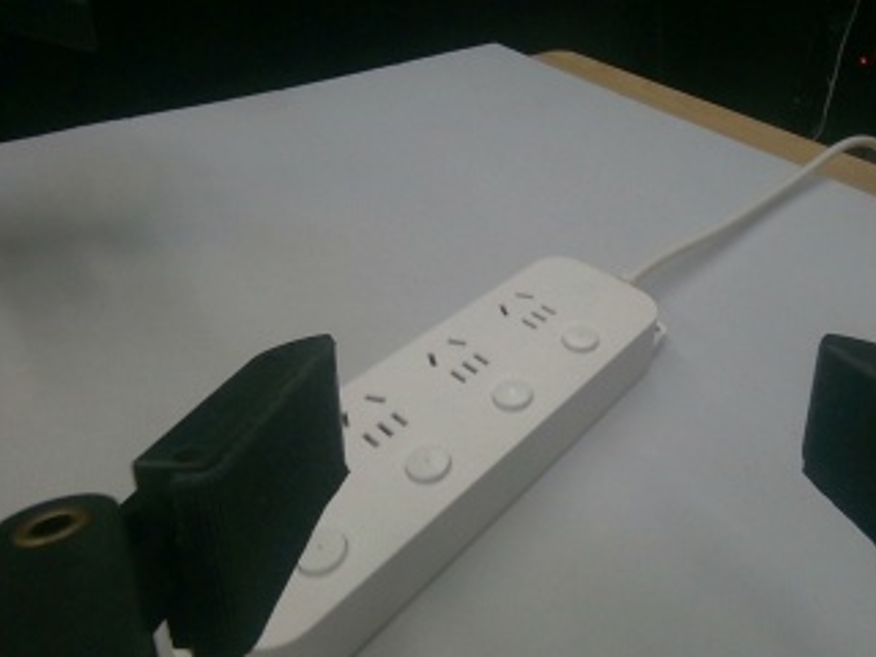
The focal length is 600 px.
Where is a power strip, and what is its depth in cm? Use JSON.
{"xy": [477, 398], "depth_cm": 22.2}
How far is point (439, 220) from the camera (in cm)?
38.0
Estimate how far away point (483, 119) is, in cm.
51.1
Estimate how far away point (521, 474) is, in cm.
21.8
